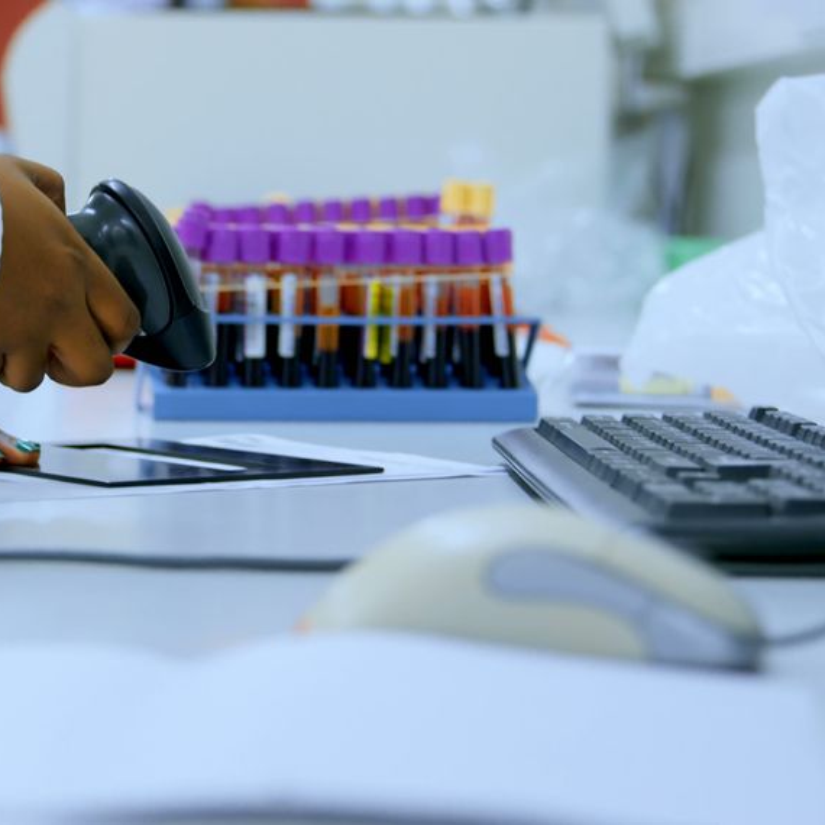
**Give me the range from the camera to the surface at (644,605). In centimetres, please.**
56.4 centimetres

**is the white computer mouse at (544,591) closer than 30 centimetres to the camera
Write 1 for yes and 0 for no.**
0

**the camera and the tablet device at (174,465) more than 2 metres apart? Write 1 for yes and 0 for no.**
0

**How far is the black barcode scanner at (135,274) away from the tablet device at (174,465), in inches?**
3.2 inches

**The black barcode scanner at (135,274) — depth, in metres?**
0.864 metres

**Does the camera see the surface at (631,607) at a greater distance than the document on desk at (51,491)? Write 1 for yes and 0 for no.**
0

